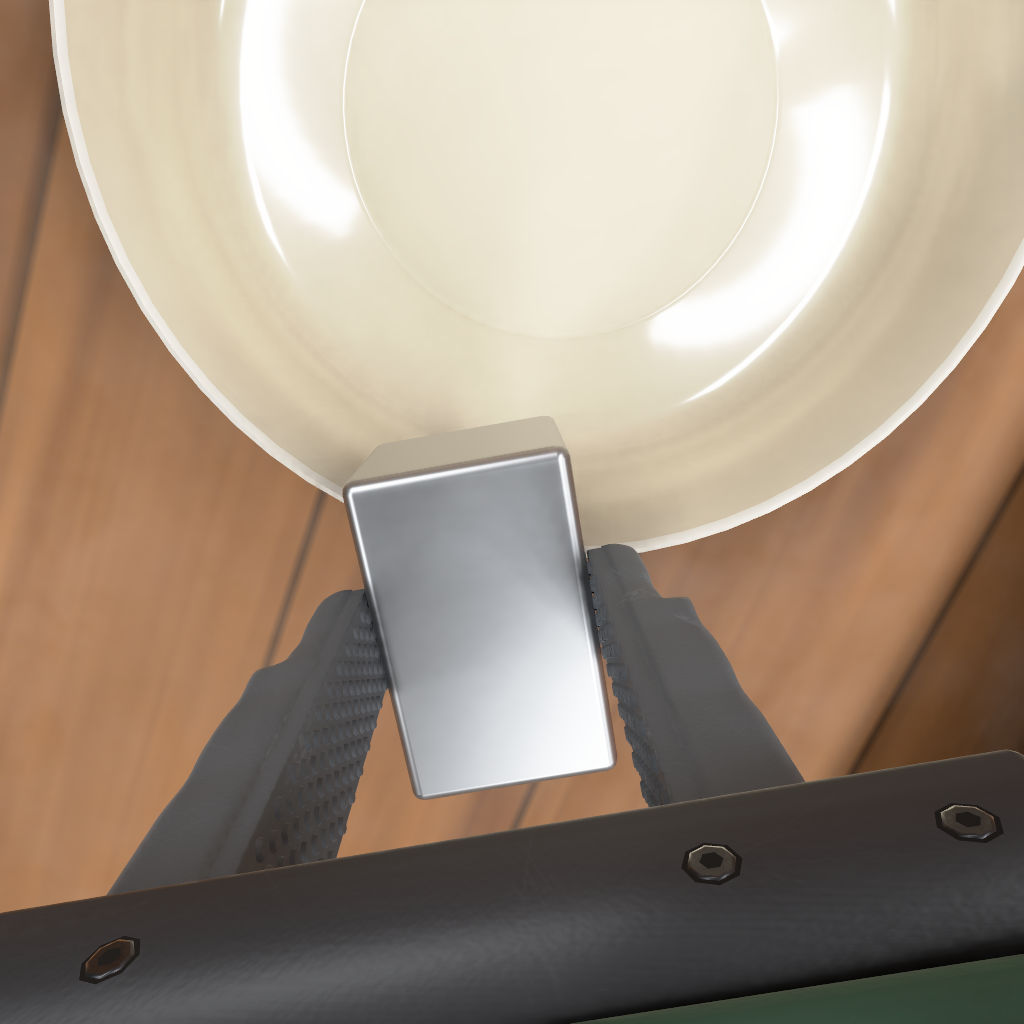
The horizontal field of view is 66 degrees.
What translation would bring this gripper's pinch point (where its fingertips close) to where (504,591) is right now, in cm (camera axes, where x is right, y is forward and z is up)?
(0.4, -1.1, 0.7)

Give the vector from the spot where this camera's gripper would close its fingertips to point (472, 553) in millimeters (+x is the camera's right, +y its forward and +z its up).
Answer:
(-2, -13, 15)

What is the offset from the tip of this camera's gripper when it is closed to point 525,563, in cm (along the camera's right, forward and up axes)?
(0.9, -1.2, 1.3)

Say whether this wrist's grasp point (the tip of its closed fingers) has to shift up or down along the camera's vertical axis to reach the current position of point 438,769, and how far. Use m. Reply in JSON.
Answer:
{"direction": "down", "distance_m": 0.036}

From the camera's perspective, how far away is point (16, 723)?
1.046 feet

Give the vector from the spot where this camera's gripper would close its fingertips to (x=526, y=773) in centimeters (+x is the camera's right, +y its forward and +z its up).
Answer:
(1.0, 0.1, -3.7)

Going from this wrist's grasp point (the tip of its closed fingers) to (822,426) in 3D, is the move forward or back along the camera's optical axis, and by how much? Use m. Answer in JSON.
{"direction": "forward", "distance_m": 0.050}

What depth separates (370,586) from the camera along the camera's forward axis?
173 mm

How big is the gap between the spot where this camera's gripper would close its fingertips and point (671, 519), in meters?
0.077

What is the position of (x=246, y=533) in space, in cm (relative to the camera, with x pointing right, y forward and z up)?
(-10.0, 29.7, -0.8)

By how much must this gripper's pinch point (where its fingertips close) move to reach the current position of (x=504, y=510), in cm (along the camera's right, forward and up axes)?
(0.5, -1.5, 2.5)

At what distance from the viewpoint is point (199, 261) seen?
0.229 metres

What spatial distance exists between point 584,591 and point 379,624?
4.6 centimetres

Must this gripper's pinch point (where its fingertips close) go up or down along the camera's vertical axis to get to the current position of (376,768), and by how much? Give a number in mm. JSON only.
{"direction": "down", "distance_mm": 82}

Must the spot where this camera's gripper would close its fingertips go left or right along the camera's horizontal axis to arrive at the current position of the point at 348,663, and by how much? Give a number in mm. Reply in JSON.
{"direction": "left", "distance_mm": 25}

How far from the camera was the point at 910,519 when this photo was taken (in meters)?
0.297

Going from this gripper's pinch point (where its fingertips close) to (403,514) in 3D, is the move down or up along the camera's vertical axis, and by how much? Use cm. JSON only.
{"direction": "up", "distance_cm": 2.4}

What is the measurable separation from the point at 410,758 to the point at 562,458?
0.079 meters

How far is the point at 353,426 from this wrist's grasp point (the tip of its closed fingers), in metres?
0.091

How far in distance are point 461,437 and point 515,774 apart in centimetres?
8.3
